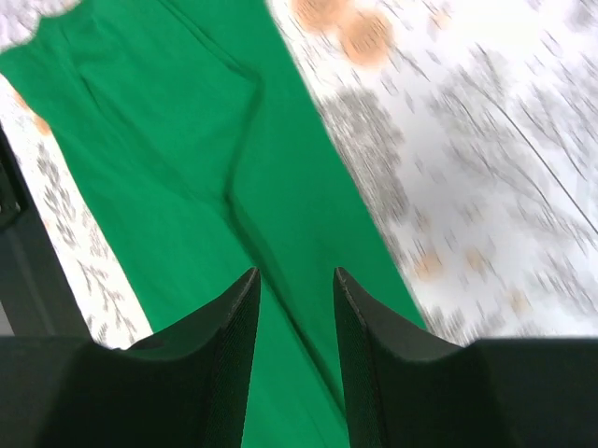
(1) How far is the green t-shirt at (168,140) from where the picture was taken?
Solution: 0.255 meters.
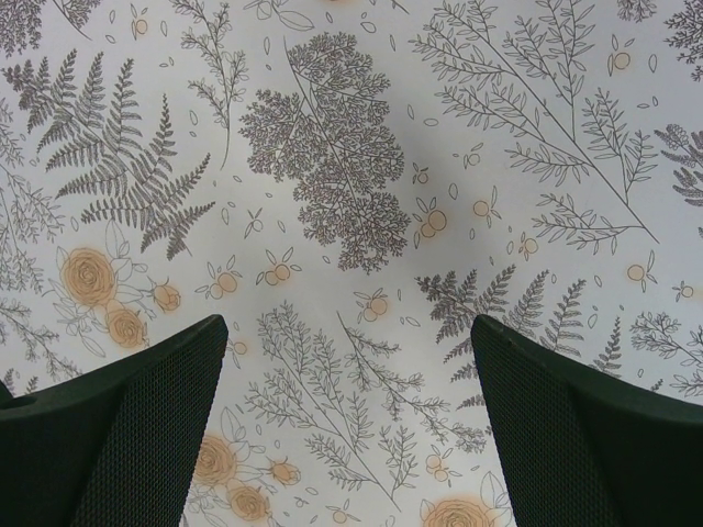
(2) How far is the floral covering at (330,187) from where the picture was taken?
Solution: 0.245 meters.
